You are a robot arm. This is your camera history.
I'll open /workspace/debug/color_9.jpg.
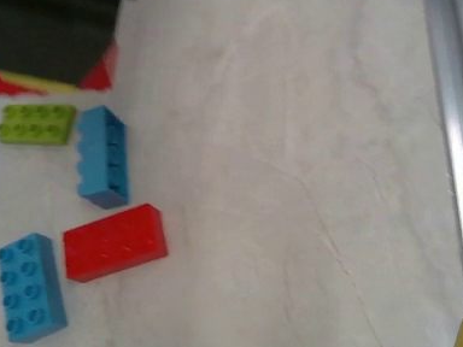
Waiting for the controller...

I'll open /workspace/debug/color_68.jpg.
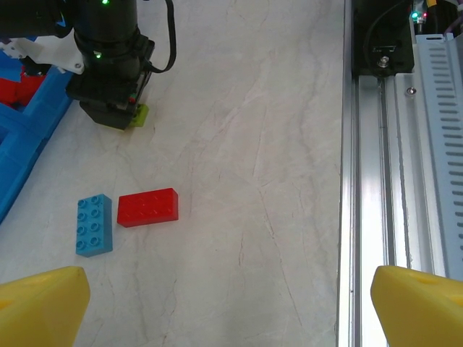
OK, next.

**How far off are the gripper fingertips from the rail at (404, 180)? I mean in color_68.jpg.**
approximately 27.0 centimetres

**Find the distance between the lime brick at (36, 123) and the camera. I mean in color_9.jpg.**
approximately 36.1 centimetres

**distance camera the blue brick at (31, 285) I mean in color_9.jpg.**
approximately 29.6 centimetres

